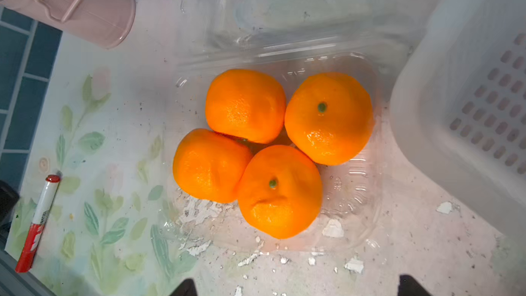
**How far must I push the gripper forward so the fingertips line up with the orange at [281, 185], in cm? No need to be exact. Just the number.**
11

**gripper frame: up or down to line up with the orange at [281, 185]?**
down

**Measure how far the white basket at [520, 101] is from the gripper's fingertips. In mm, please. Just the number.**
240

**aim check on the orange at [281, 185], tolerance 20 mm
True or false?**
false

